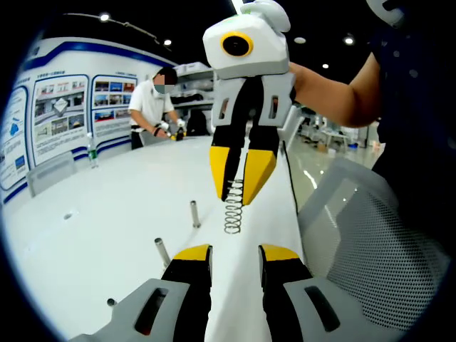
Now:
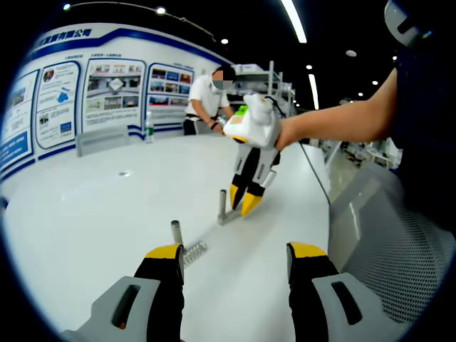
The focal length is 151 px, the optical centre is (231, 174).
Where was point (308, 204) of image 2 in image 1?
[273, 215]
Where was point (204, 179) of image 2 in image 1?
[147, 207]
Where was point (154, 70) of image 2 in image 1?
[97, 83]
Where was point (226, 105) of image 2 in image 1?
[171, 109]
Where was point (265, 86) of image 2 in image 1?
[211, 83]
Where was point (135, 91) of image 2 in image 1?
[79, 109]
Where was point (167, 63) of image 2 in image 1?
[110, 73]
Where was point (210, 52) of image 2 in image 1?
[153, 55]
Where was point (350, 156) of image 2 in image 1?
[306, 139]
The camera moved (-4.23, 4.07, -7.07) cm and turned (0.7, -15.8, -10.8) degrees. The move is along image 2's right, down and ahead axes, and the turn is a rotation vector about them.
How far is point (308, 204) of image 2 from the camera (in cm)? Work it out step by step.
In image 1: (273, 215)
Lens distortion: too large to triangulate
Estimated depth: about 34.7 cm
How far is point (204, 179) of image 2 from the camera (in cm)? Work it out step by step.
In image 1: (147, 207)
Lens distortion: too large to triangulate
Estimated depth: about 44.5 cm
